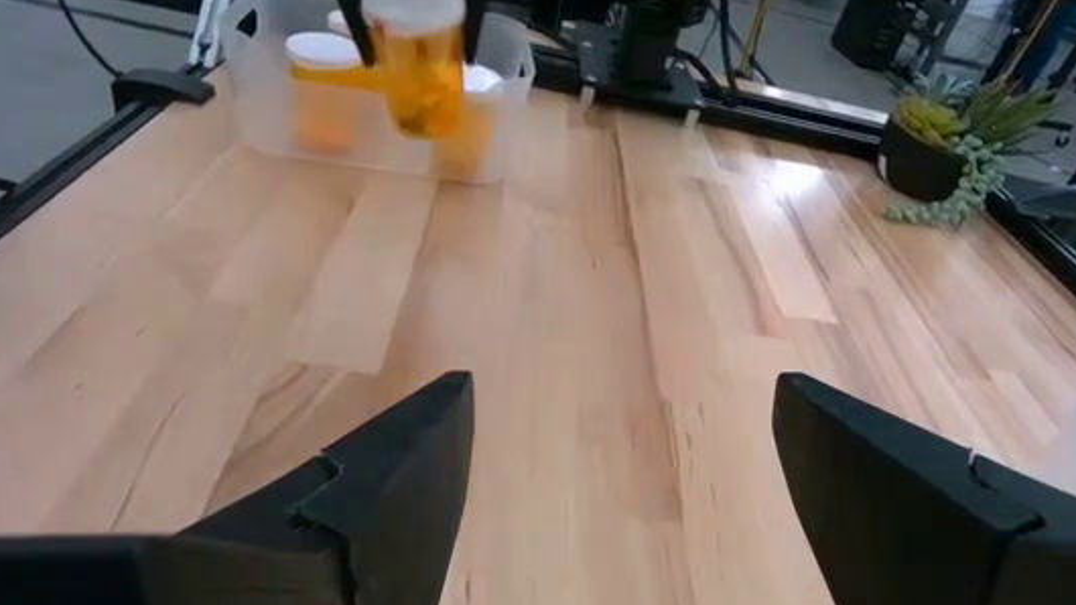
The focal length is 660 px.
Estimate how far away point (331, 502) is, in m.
0.063
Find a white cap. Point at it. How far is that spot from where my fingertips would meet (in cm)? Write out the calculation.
Where the fingertips would meet: at (635, 398), depth: about 10.9 cm
White cap: at (415, 5), depth: about 29.9 cm
Ahead = object depth - fingertip depth = 29.9 - 10.9 = 19.0 cm
Right of the fingertips: about -8.1 cm
Down from the fingertips: about -14.6 cm
Straight-line distance = sqrt(ahead^2 + right^2 + down^2) = sqrt(19.0^2 + (-8.1)^2 + (-14.6)^2) = 25.3 cm
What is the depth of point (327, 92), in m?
0.415
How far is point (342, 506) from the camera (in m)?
0.062
